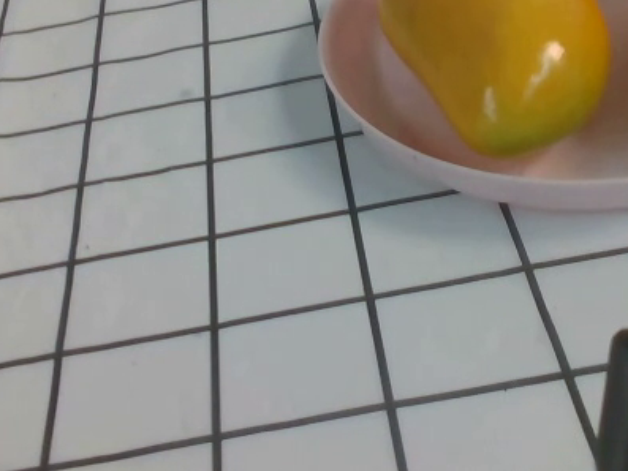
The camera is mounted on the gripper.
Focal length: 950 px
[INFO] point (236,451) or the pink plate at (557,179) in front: Point (236,451).
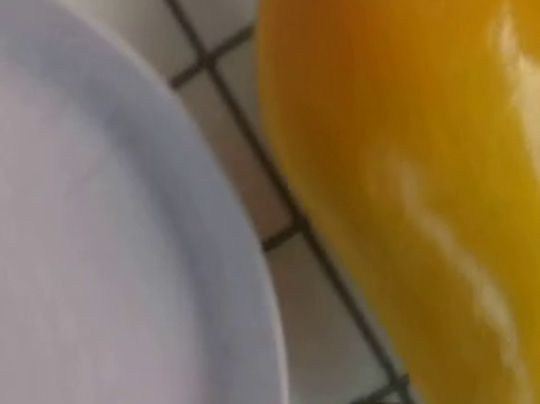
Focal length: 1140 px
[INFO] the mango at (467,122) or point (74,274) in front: The mango at (467,122).
